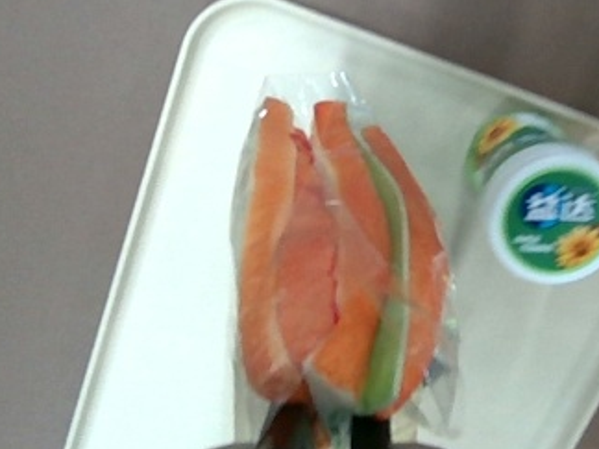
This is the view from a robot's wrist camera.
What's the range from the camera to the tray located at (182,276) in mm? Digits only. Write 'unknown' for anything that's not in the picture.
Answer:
384
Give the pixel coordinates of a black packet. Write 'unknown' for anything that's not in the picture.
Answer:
unknown
